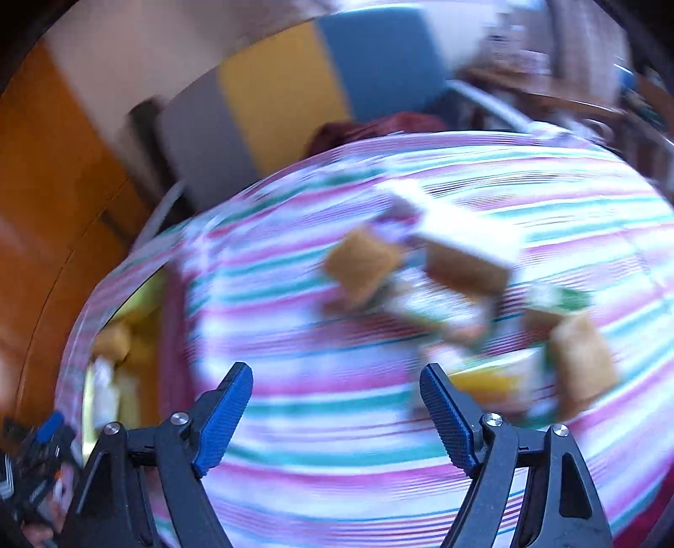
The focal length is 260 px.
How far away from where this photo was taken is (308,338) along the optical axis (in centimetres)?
25.0

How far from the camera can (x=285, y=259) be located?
324 millimetres

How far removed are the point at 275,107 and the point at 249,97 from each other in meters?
0.108

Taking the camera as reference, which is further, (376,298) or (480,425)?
(376,298)

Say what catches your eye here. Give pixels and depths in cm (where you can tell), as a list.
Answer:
- tan cube (362, 269): 22.3 cm
- yellow packet (488, 384): 14.8 cm
- tan slab (583, 371)
- larger box (468, 257): 19.6 cm

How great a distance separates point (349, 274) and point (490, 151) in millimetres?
344

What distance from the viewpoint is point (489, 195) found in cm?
27.6

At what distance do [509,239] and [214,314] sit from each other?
32.9 centimetres

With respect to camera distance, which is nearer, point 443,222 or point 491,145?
point 443,222

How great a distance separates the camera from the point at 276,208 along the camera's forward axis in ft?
1.268

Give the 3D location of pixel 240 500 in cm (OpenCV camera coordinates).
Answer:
(-8.6, 18.5, 16.7)

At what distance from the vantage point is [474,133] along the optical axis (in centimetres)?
35.9

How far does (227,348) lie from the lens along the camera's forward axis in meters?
0.270

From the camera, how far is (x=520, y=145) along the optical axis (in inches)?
12.74

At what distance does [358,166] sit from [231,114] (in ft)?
2.321

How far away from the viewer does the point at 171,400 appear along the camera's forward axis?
0.199 m

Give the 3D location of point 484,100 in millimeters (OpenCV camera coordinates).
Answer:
(422, -549, 483)
